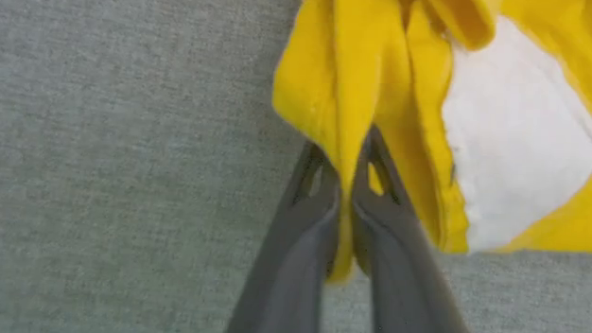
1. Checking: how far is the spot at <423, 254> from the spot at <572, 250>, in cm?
Approximately 9.8 centimetres
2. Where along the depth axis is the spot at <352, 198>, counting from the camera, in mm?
Approximately 85 millimetres
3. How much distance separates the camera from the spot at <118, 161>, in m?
Approximately 0.121 metres
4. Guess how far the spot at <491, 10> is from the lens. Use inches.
Approximately 4.1 inches
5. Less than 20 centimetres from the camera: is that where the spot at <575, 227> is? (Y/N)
Y
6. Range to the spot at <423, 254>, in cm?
Approximately 7.2 centimetres
